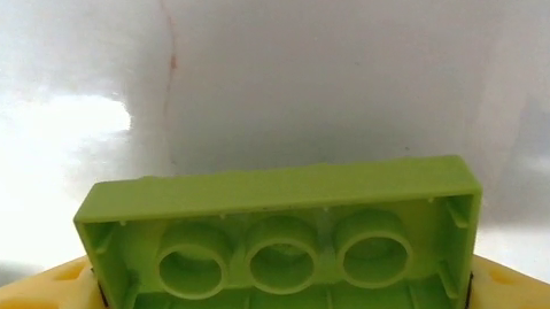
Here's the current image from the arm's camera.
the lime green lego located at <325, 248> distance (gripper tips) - 1.5 cm
